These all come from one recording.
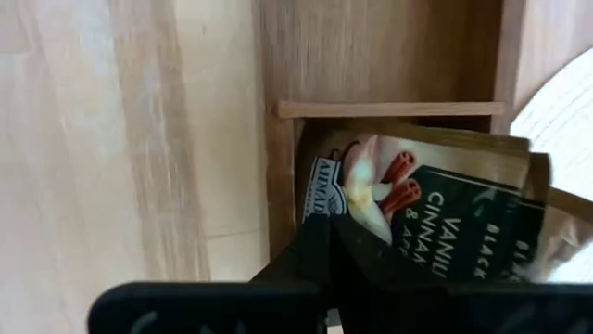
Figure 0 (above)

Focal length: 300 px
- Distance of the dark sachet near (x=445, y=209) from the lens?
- 3.6 inches
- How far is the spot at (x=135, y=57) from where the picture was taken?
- 4.5 inches
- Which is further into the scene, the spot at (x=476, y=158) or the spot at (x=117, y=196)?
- the spot at (x=117, y=196)
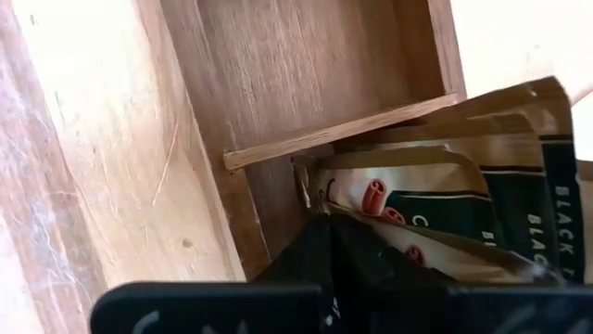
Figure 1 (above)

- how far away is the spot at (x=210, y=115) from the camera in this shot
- 4.4 inches
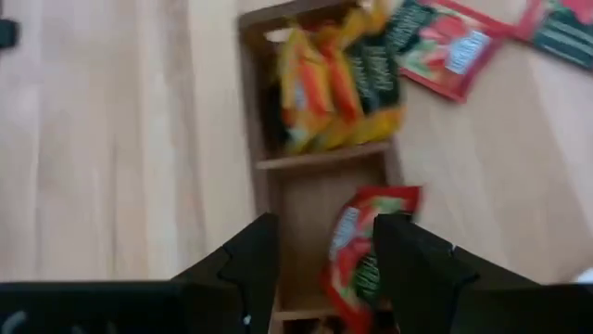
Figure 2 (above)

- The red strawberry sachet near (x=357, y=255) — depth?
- 5.5 inches
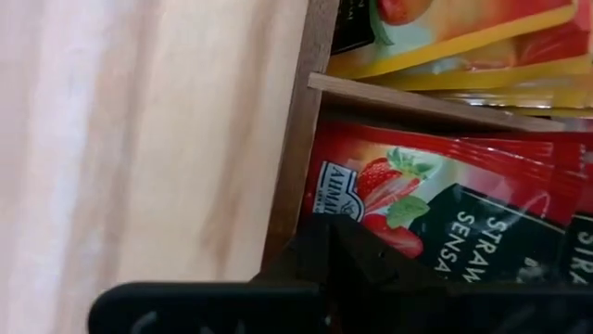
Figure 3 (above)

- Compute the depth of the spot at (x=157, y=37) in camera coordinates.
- 4.7 inches
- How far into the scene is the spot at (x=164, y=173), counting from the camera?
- 5.0 inches
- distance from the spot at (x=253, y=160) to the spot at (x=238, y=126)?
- 0.6 inches
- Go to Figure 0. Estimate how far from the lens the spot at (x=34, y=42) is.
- 4.2 inches
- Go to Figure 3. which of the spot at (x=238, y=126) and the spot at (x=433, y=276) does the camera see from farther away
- the spot at (x=238, y=126)
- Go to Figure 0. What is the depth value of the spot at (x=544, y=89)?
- 6.1 inches
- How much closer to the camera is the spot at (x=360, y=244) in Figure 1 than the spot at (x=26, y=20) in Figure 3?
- 1.7 inches
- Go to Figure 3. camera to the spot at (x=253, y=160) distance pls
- 5.0 inches
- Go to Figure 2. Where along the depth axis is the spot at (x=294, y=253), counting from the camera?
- 7.7 inches
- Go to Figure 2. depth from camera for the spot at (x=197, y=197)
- 8.5 inches
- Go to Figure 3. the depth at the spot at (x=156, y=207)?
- 5.1 inches
